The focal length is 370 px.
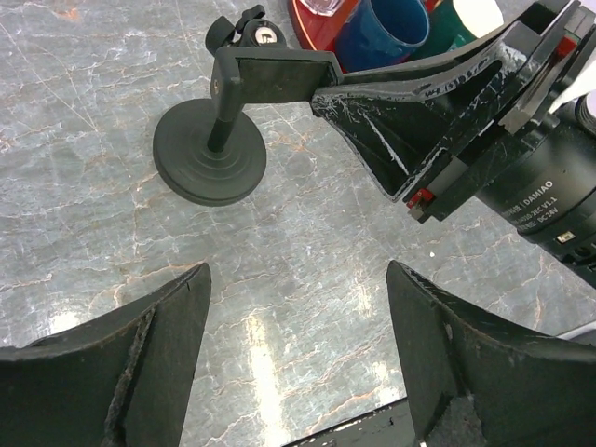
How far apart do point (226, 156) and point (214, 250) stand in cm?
9.2

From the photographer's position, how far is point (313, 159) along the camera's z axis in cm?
42.2

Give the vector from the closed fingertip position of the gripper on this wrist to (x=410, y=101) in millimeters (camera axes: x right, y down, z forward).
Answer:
(50, -75, 16)

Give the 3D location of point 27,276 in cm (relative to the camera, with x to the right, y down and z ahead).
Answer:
(-21.8, 4.0, 28.5)

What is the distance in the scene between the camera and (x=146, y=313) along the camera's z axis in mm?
91

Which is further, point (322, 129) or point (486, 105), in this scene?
point (322, 129)

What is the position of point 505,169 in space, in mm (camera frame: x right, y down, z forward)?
(79, -22, 142)

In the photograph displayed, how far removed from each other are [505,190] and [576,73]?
0.171ft

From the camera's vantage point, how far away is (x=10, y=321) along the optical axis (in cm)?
27.5

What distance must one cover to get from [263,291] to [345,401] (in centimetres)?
14.3

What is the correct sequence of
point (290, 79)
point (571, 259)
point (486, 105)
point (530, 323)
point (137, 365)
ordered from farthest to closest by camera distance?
point (530, 323), point (290, 79), point (571, 259), point (486, 105), point (137, 365)

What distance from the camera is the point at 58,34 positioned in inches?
13.21

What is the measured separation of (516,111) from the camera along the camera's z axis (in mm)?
124

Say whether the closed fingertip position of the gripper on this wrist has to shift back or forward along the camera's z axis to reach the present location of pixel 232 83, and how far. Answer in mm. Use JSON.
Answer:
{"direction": "forward", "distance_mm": 36}

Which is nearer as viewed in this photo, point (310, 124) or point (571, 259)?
point (571, 259)

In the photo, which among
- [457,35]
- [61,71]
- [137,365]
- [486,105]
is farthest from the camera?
[457,35]

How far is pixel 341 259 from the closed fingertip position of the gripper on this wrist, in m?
0.26

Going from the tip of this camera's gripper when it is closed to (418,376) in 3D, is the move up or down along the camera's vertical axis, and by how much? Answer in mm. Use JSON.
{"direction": "down", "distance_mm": 27}

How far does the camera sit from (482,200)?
17.7cm

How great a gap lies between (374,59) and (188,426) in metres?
0.43

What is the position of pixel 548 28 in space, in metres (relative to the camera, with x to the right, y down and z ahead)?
(0.096, -0.077, 0.141)

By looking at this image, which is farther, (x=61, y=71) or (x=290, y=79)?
(x=61, y=71)

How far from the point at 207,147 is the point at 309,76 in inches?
6.83

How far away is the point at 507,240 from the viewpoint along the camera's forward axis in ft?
1.75

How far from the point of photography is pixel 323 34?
46.7cm

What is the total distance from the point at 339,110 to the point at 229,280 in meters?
0.21

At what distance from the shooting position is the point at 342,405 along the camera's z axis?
37.0cm
